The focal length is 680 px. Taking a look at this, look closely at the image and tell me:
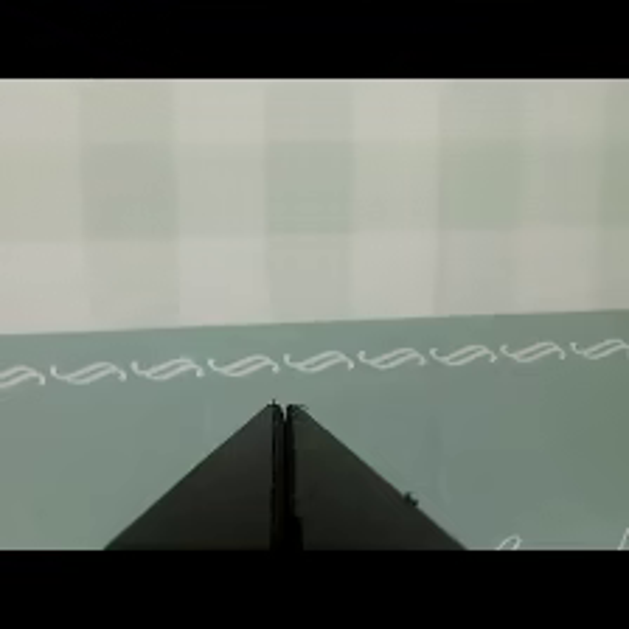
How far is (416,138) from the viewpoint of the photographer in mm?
304

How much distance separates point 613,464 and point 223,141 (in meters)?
0.248

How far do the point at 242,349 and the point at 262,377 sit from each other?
1.6 cm

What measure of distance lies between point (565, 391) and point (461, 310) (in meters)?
0.068

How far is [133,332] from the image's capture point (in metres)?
0.305

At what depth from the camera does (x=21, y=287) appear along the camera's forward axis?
296 mm

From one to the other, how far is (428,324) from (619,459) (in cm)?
12.3

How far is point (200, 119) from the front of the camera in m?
0.292

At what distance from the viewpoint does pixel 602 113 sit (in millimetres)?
311

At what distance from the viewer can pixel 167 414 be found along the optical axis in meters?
0.312

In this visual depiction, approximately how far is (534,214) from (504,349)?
0.065m

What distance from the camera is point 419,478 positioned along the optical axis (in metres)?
0.330

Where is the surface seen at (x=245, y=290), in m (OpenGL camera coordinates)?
(-0.022, 0.016, -0.307)

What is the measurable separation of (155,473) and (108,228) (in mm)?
115

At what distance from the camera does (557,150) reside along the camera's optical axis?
0.312m

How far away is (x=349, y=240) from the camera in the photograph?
30.8 centimetres

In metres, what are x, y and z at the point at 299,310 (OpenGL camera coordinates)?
(0.003, 0.007, -0.311)

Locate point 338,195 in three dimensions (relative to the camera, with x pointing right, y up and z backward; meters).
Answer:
(0.020, 0.059, -0.304)
